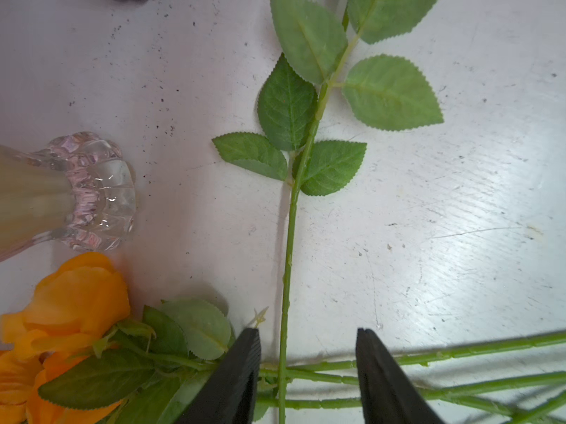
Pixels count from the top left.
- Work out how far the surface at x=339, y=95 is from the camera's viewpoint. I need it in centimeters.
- 15.4 cm
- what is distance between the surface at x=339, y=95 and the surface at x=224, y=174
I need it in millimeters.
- 97 mm
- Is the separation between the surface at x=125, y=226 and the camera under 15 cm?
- No
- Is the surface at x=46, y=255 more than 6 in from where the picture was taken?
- Yes
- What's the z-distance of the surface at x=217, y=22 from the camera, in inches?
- 6.7 in
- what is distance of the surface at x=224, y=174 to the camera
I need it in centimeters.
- 18.2 cm
